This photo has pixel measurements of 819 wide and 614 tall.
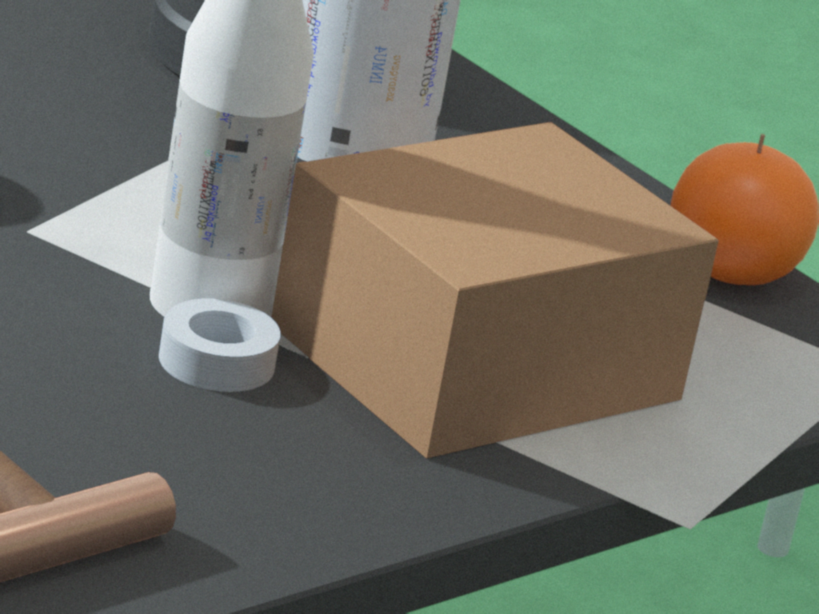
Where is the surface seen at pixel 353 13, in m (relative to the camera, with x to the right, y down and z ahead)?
(-0.028, -0.145, 1.596)

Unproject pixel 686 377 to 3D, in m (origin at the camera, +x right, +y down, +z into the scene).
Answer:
(0.133, 0.034, 1.556)

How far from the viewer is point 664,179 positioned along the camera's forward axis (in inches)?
137.58

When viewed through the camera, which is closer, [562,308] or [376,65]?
[562,308]

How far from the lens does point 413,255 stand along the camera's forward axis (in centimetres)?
145.6

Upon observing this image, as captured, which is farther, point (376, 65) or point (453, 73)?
point (453, 73)

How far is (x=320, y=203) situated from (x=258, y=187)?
0.099ft

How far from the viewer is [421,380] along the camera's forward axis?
1.467m

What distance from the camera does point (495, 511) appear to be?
56.85 inches

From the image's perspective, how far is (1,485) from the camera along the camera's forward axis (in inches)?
53.24

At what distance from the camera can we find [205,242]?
1525 millimetres

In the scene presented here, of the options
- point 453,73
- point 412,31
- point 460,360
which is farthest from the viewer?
point 453,73

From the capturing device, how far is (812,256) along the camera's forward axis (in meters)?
3.385

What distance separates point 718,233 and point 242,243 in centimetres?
26.5

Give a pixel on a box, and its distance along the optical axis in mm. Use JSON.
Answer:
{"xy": [490, 285], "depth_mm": 1444}

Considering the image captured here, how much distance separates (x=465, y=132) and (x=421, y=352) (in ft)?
1.168

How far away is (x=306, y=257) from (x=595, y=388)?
150 millimetres

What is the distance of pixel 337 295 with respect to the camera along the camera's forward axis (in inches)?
59.47
